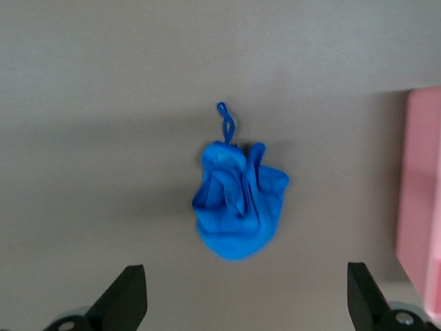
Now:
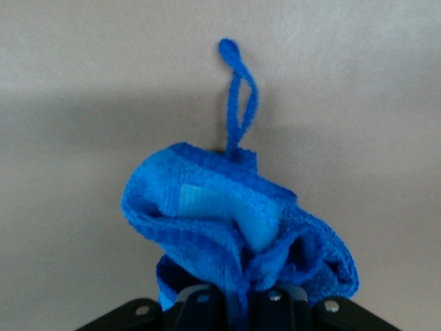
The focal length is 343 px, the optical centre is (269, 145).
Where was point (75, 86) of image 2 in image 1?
[160, 119]
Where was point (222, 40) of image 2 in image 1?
[219, 103]
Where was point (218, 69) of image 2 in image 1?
[216, 114]
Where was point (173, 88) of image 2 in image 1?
[198, 121]
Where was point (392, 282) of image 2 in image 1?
[292, 209]
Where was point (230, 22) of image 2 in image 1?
[222, 96]
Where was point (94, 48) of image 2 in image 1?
[169, 105]
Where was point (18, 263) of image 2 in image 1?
[131, 191]
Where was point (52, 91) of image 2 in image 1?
[152, 121]
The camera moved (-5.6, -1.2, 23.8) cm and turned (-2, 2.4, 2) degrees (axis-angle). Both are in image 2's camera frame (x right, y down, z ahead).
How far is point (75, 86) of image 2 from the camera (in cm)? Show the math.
In image 1: (160, 119)
Lens distortion: small
Corrected for the turn = (160, 119) rotated by (2, -2.4, -2) degrees = (143, 111)
Parallax in x = 143 - 75 = 68 px
Pixels from centre = 143 - 269 = -126 px
Depth = (focal length * move right - pixels from centre * move ahead) / parallax = (343 * (-5.6) - (-126) * 23.8) / 68 = (-1920.8 - (-2998.8)) / 68 = 1078 / 68 = 15.9 cm
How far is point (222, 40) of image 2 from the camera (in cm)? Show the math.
In image 1: (219, 103)
Lens distortion: small
Corrected for the turn = (219, 103) rotated by (2, -2.4, -2) degrees = (202, 92)
Parallax in y = 92 - 40 = 52 px
Pixels from centre = 92 - 145 = -53 px
Depth = (focal length * move down - pixels from centre * move ahead) / parallax = (343 * (-1.2) - (-53) * 23.8) / 52 = (-411.6 - (-1261.4)) / 52 = 849.8 / 52 = 16.3 cm
